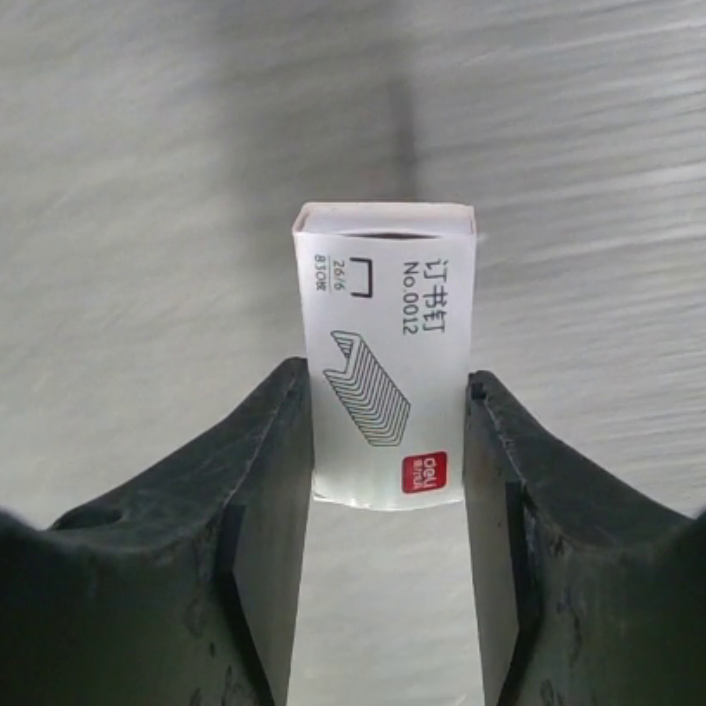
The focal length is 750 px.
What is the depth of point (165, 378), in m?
0.189
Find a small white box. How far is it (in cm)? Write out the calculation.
Pixel: (386, 255)
Endpoints: (308, 356), (469, 356)
Size in the image = 469 - 308 = 161 px
Actual size ≈ 2.8 cm
Depth = focal length · actual size / size in the image = 750 · 2.8 / 161 = 13.0 cm
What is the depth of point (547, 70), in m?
0.153
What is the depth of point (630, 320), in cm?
17.8
